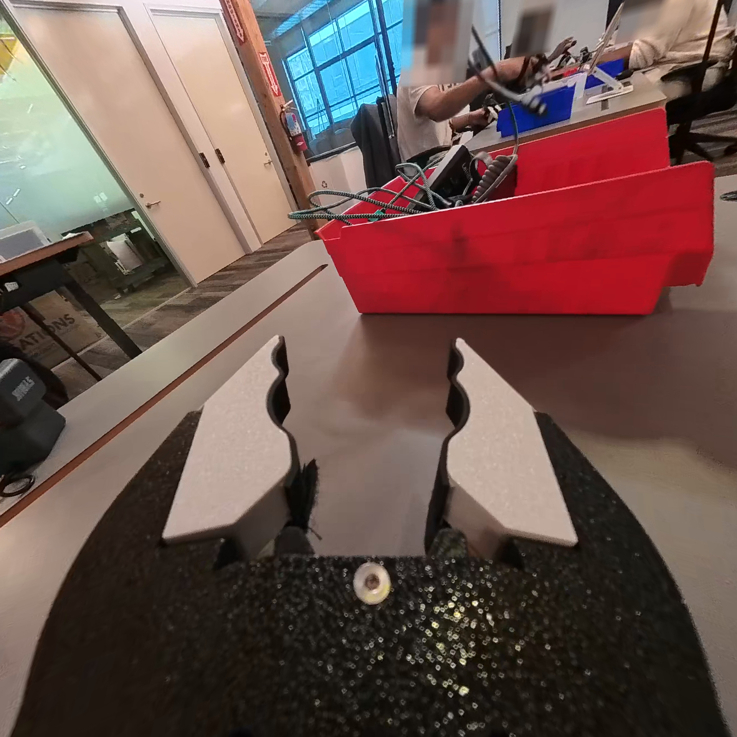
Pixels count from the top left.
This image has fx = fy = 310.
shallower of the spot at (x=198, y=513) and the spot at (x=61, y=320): the spot at (x=198, y=513)
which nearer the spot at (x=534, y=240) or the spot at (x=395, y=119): the spot at (x=534, y=240)
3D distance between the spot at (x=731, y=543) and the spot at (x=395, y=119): 205.3 cm
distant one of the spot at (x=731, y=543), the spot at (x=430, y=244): the spot at (x=430, y=244)
